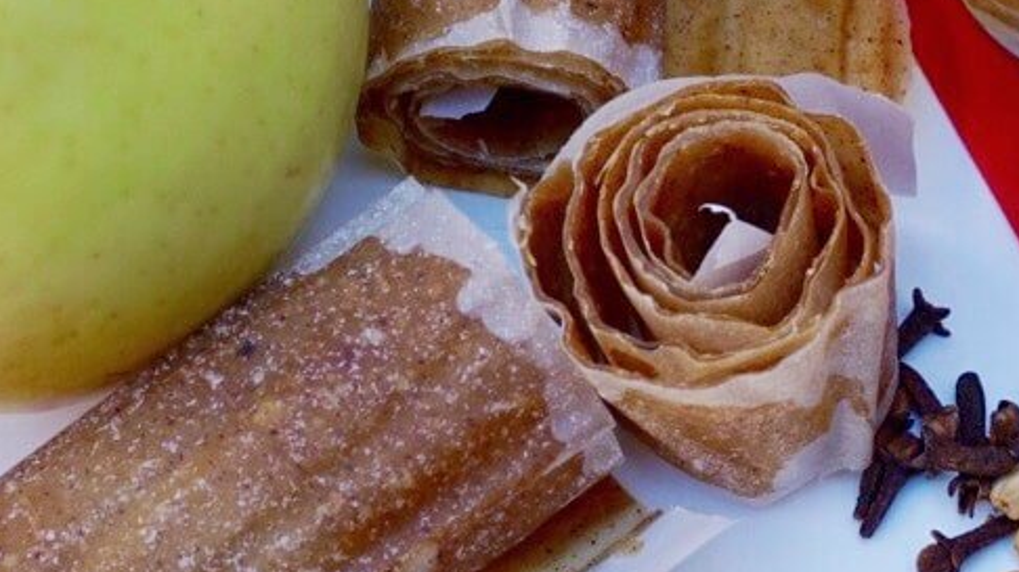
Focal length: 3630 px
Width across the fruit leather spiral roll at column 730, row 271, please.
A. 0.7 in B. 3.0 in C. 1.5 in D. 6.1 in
C.
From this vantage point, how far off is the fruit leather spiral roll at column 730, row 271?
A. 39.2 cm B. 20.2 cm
A.
